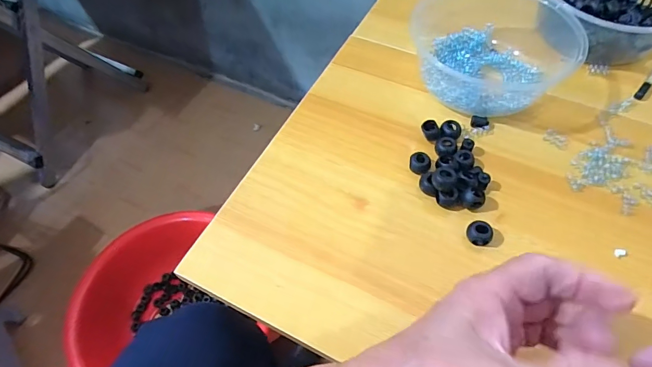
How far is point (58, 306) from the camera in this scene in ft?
2.636

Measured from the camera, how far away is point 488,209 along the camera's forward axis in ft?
0.982

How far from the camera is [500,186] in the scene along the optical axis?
0.310 metres

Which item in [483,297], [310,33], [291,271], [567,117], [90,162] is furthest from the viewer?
[90,162]

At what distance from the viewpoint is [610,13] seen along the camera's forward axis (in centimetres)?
39.5

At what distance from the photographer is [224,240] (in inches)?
11.33

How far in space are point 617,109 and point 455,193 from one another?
180mm

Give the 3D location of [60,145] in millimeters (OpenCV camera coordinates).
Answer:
(-655, -95, 980)

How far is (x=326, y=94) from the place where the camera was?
37.0 centimetres

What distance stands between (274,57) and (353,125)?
666 mm

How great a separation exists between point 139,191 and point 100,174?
0.352ft

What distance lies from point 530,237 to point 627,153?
0.398 feet

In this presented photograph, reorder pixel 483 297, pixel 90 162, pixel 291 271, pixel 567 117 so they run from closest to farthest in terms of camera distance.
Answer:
pixel 483 297 → pixel 291 271 → pixel 567 117 → pixel 90 162

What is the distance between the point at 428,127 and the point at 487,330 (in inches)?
7.73

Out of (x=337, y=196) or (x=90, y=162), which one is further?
(x=90, y=162)

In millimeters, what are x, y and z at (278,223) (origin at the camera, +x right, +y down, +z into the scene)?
(-36, 30, 299)

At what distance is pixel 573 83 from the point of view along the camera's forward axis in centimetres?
37.0

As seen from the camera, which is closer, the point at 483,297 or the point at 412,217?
the point at 483,297

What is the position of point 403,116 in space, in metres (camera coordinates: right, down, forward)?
(0.069, -0.060, 0.355)

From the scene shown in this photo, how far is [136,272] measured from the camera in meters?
0.728

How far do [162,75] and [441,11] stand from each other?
40.51 inches

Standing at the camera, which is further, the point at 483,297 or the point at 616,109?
the point at 616,109

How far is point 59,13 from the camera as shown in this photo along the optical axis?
46.84 inches
